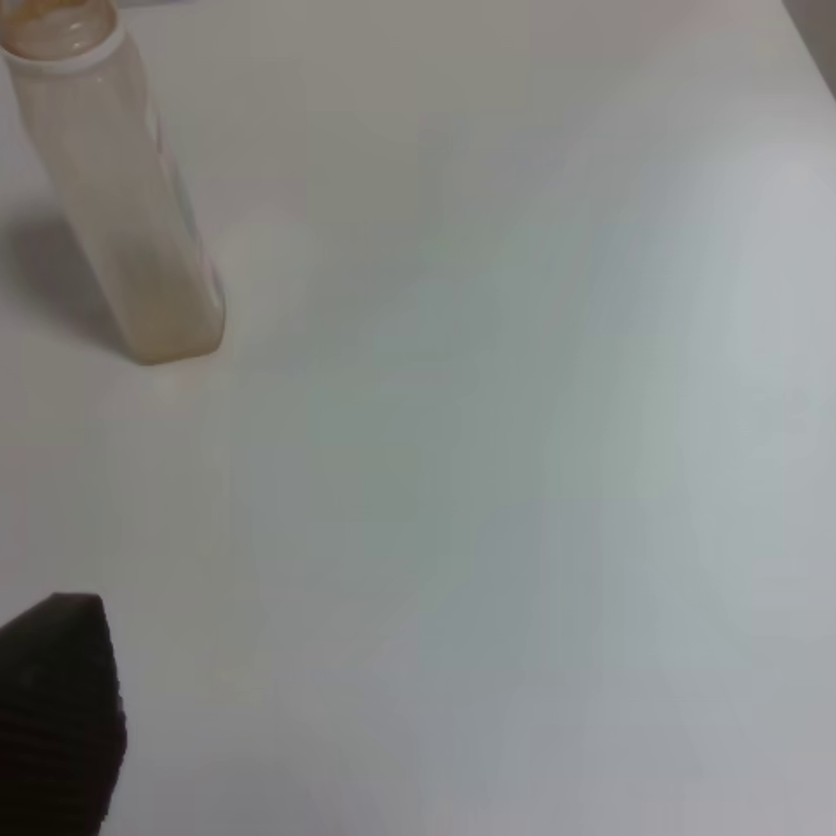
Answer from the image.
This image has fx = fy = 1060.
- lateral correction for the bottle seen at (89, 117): Left.
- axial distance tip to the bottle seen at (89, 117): 28.6 cm.
